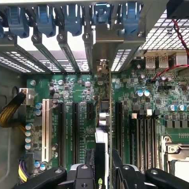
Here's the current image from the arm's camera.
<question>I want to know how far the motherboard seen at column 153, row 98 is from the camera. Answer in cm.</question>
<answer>It's 22.6 cm away.</answer>
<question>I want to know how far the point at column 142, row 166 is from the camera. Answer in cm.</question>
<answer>It's 21.6 cm away.</answer>
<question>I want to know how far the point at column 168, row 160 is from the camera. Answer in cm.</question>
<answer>It's 21.4 cm away.</answer>
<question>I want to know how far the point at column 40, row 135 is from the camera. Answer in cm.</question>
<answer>It's 22.3 cm away.</answer>
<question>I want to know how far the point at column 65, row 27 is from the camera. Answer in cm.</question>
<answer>It's 11.0 cm away.</answer>
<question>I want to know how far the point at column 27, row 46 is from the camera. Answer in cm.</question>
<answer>It's 13.2 cm away.</answer>
